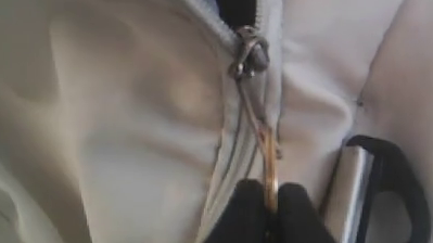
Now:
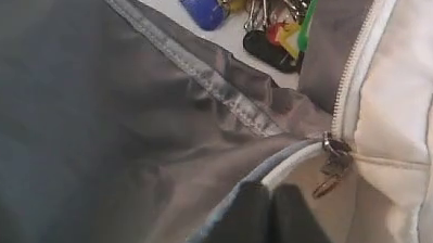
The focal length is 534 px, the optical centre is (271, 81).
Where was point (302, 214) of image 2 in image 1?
on the gripper
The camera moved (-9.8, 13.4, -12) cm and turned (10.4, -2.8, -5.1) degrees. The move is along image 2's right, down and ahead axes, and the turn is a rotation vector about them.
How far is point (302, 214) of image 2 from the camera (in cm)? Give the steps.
Same point in image 1: it moves with the camera, so can't triangulate
Depth by eye: about 10.0 cm
